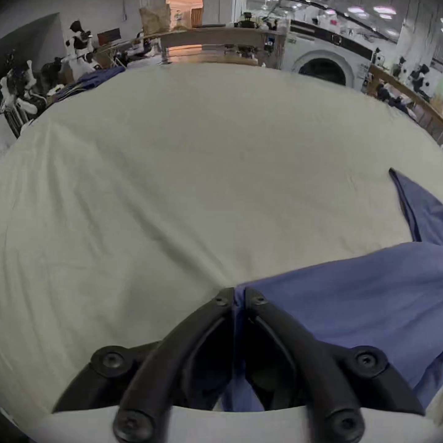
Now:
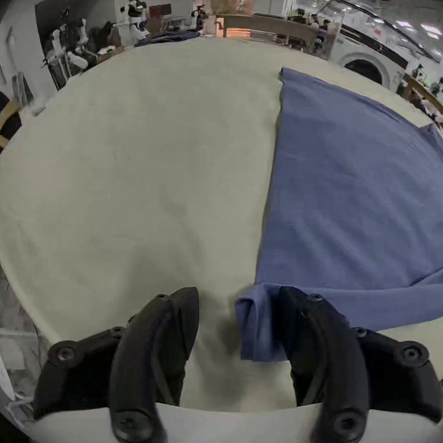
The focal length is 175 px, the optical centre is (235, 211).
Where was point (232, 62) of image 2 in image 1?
[108, 145]
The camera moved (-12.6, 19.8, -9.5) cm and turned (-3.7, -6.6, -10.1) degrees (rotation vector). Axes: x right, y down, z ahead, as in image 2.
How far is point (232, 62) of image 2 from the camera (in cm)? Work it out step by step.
Match in image 1: (108, 145)
Lens distortion: too large to triangulate
Depth by eye ≈ 29.7 cm
